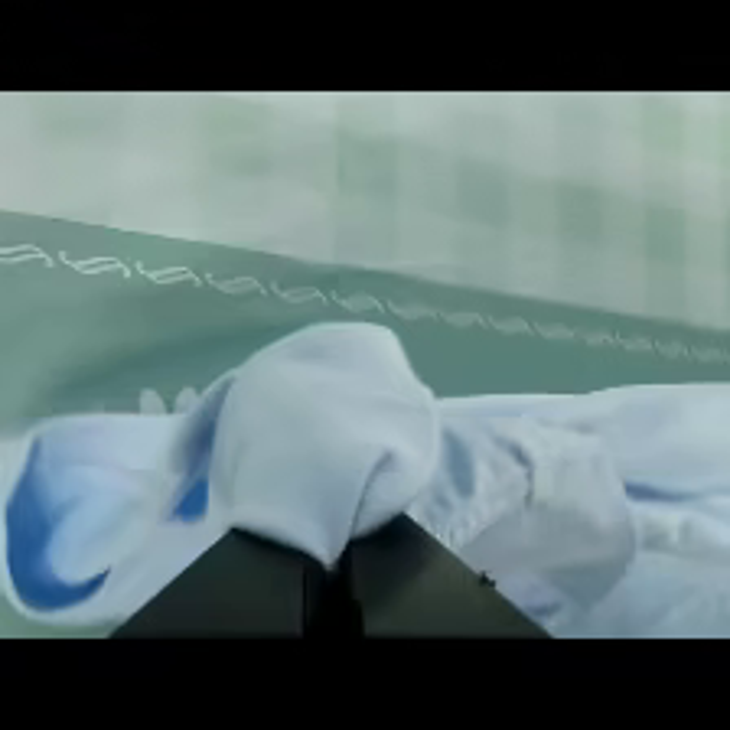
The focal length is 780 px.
the spot at (480, 353) observed depth - 45.3 cm
the spot at (34, 272) observed depth - 34.8 cm
the spot at (79, 219) observed depth - 36.0 cm
the spot at (435, 236) observed depth - 44.8 cm
the spot at (122, 145) observed depth - 37.4 cm
the spot at (327, 301) observed depth - 41.2 cm
depth at the spot at (27, 216) - 35.0 cm
